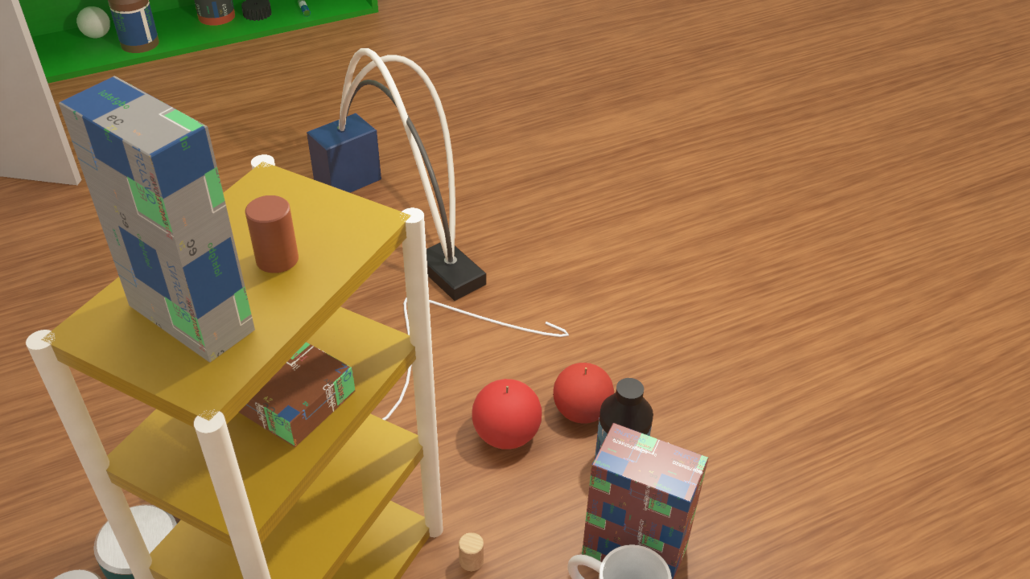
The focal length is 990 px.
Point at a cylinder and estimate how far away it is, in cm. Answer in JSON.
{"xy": [272, 233], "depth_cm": 71.3}
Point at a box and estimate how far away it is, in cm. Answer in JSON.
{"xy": [162, 213], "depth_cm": 58.8}
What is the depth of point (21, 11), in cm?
135.0
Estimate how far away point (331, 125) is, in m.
1.50
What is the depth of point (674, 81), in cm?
179.3
